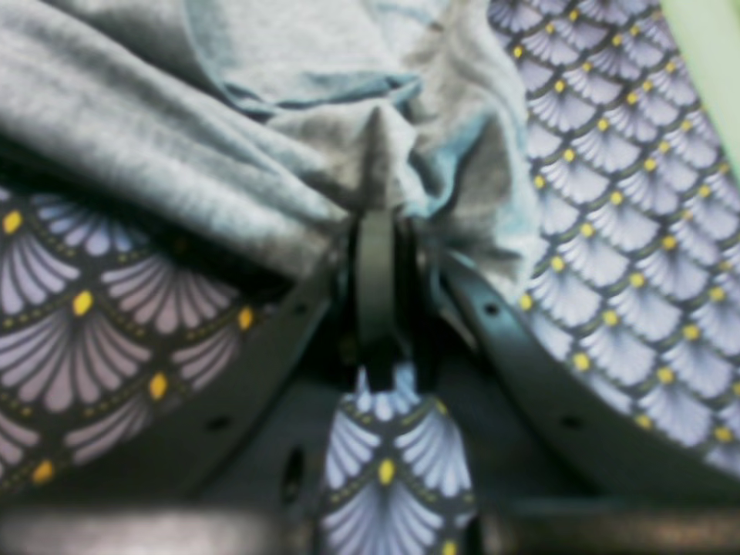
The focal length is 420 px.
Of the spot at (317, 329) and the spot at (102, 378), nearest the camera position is the spot at (317, 329).
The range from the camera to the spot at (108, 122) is 117 mm.
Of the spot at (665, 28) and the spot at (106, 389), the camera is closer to the spot at (106, 389).
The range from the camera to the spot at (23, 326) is 112 mm.
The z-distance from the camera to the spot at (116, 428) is 108 mm.
